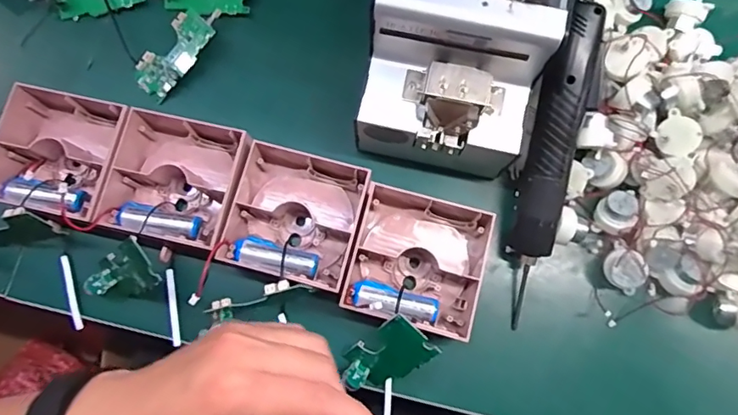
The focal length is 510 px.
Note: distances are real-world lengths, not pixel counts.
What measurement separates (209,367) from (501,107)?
0.27m

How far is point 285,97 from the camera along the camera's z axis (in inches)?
20.98

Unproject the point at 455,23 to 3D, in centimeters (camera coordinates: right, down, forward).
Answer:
(5.6, -12.0, 32.9)

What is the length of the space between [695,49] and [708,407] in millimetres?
298

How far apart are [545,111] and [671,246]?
0.15m

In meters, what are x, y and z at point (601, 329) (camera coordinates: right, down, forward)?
(0.197, 0.104, 0.444)

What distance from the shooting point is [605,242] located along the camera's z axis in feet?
1.43

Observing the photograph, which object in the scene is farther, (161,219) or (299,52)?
(299,52)

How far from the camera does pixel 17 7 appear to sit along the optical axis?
0.48m

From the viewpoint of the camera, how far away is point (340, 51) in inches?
21.01

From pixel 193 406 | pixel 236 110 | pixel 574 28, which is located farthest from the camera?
pixel 236 110

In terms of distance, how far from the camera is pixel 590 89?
1.272 ft

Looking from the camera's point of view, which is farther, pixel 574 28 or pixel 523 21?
pixel 574 28

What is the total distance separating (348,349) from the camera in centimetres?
41.8

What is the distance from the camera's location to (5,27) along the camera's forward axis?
0.48 meters

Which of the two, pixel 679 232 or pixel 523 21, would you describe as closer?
pixel 523 21

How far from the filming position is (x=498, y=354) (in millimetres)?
438

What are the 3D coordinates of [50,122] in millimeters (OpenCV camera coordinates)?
(-296, -79, 461)

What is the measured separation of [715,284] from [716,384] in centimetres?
8.6

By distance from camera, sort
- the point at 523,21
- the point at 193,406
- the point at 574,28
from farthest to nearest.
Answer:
the point at 574,28 > the point at 523,21 > the point at 193,406

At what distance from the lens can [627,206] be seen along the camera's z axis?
0.42 metres

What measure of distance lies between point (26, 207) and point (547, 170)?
1.350 ft

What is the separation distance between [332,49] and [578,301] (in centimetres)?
34.1
